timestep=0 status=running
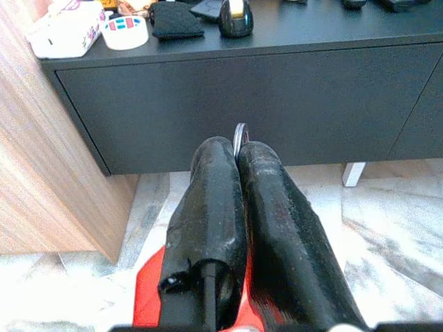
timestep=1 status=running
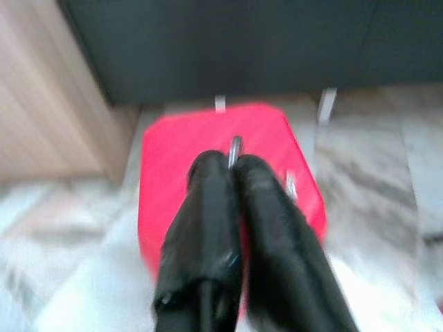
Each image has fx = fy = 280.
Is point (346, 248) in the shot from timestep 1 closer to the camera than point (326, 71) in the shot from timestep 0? no
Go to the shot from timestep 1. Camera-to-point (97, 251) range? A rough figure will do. 0.84 m
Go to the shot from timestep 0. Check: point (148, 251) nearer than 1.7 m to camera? yes
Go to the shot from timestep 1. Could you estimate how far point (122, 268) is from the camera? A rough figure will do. 0.80 m
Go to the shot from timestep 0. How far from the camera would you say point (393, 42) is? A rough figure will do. 0.53 m
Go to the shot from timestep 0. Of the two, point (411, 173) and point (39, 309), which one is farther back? point (411, 173)
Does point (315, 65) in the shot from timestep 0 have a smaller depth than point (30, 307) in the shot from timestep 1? yes
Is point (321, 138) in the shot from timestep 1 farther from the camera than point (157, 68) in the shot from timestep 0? yes
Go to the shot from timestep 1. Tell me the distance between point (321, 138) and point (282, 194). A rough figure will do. 1.07 m
